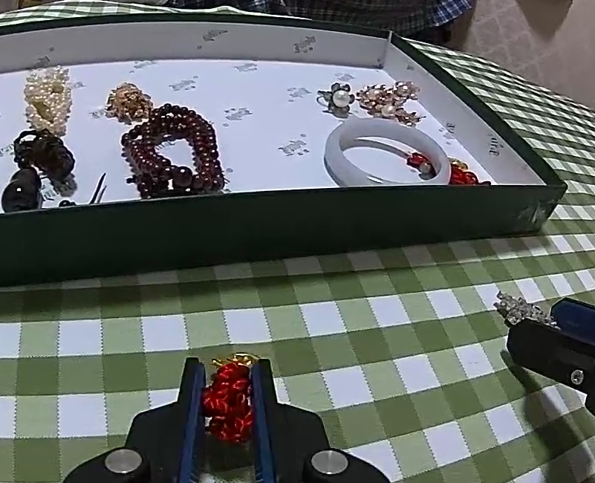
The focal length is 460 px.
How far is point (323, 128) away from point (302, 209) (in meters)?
0.120

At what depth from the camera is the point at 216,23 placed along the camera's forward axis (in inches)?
11.93

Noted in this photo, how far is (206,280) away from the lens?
167mm

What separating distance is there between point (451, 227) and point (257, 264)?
0.095 meters

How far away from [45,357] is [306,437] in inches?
3.66

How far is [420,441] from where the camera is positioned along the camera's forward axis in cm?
13.8

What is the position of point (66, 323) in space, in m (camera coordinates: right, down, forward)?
(-0.077, 0.028, 0.139)

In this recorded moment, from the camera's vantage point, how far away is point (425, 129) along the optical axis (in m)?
0.303

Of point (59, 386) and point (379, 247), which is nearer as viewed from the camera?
point (59, 386)

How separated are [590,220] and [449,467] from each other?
0.239 m

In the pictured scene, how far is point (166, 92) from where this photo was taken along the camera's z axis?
0.870ft

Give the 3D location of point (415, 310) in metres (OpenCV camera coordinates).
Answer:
(0.048, 0.028, 0.181)

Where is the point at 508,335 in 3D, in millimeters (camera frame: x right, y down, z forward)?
(87, 36, 169)

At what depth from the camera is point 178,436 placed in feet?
0.267

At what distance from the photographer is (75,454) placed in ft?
0.358

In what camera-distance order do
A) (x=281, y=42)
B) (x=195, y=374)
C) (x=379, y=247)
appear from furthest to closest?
(x=281, y=42), (x=379, y=247), (x=195, y=374)

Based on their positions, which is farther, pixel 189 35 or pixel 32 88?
pixel 189 35

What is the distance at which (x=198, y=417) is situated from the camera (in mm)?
91

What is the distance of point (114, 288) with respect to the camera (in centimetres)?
15.5

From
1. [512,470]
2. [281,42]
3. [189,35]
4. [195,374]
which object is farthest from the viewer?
[281,42]

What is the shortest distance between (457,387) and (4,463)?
0.154 metres

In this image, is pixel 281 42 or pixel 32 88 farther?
pixel 281 42

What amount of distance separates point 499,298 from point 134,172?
178 mm
